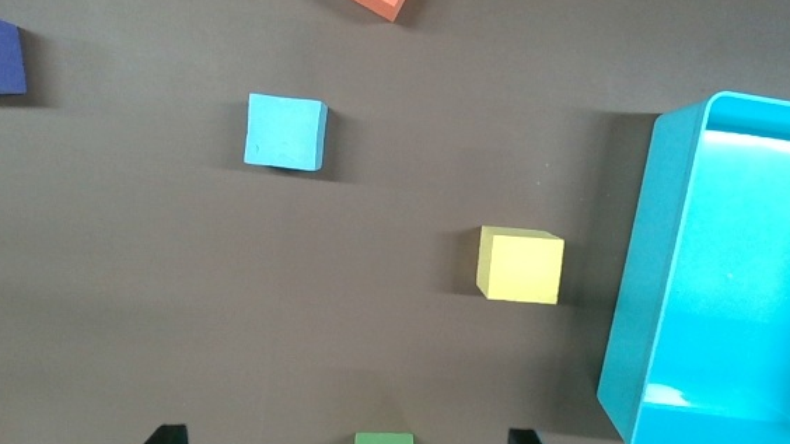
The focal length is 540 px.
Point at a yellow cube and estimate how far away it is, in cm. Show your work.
Location: (520, 261)
Opposite edges: (516, 300), (523, 230)
Apparent span = sqrt((523 - 516)^2 + (300 - 230)^2) = 70 px
Real span ≈ 6.3 cm
Distance = focal length * real span / apparent span = 540 * 6.3 / 70 = 48.6 cm
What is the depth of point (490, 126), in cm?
52.7
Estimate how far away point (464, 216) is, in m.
0.541
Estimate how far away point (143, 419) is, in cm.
56.9
